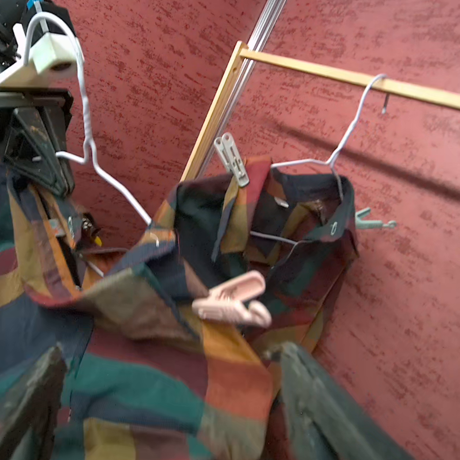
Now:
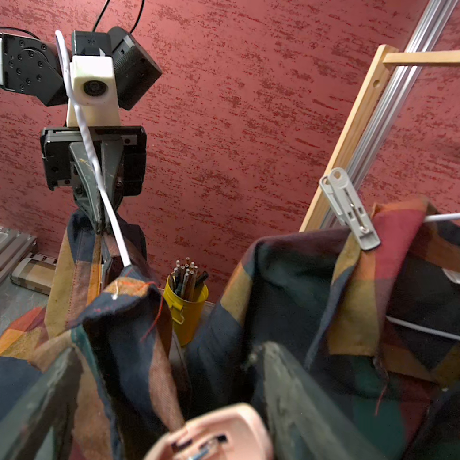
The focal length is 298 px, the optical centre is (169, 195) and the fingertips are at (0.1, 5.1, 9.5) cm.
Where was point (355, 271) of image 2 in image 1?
[236, 200]
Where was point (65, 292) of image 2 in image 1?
[33, 250]
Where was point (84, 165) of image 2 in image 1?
[36, 133]
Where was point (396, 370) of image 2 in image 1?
[252, 259]
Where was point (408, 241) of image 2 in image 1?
[263, 180]
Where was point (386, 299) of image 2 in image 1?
[251, 216]
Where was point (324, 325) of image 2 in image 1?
[220, 235]
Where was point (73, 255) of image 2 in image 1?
[26, 217]
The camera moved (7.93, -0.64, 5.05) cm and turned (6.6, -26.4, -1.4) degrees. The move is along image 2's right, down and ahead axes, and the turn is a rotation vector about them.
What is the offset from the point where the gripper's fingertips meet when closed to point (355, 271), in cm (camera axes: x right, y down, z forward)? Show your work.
Match in image 1: (236, 200)
Lens distortion: small
Corrected for the turn = (236, 200) rotated by (-6.6, 26.4, 1.4) degrees = (412, 245)
Disparity in x = 412 - 355 = 57 px
Pixels from centre = 412 - 169 = 243 px
Depth = (focal length × move right - pixels from centre × move ahead) / disparity = (298 × 7.93 - 243 × 5.05) / 57 = (2363.14 - 1227.15) / 57 = 1135.99 / 57 = 19.9 cm
Right of the camera ≈ 12.5 cm
Down from the camera ≈ 4.7 cm
From the fingertips = (right, down, depth) - fingertips = (12.5, 4.7, 19.9) - (0.1, 5.1, 9.5) = (12.4, -0.4, 10.4) cm
Between the fingers? no
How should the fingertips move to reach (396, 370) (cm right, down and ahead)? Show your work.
Match in image 1: (252, 259)
Lens distortion: small
Corrected for the turn = (252, 259) rotated by (-6.6, 26.4, 1.4) degrees = (442, 327)
Disparity in x = 442 - 396 = 46 px
Pixels from centre = 442 - 169 = 273 px
Depth = (focal length × move right - pixels from centre × move ahead) / disparity = (298 × 7.93 - 273 × 5.05) / 46 = (2363.14 - 1378.65) / 46 = 984.49 / 46 = 21.4 cm
Right of the camera ≈ 16.4 cm
Down from the camera ≈ 11.8 cm
From the fingertips = (right, down, depth) - fingertips = (16.4, 11.8, 21.4) - (0.1, 5.1, 9.5) = (16.3, 6.7, 11.9) cm
Between the fingers? no
